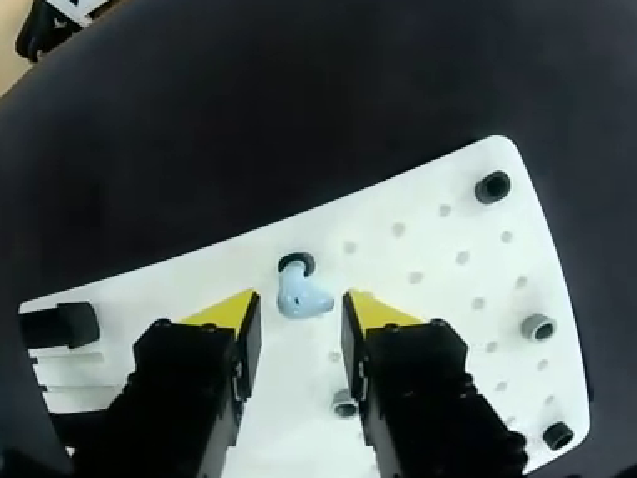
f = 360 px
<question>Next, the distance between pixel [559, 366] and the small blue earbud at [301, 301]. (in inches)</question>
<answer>4.6 inches</answer>
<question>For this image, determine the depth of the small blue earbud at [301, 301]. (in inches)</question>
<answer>4.3 inches</answer>
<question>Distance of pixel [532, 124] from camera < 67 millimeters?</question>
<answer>no</answer>
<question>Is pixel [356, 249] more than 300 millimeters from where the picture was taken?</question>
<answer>no</answer>
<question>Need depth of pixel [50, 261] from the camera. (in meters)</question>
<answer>0.173 meters</answer>
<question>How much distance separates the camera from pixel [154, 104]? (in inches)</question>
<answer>6.4 inches</answer>
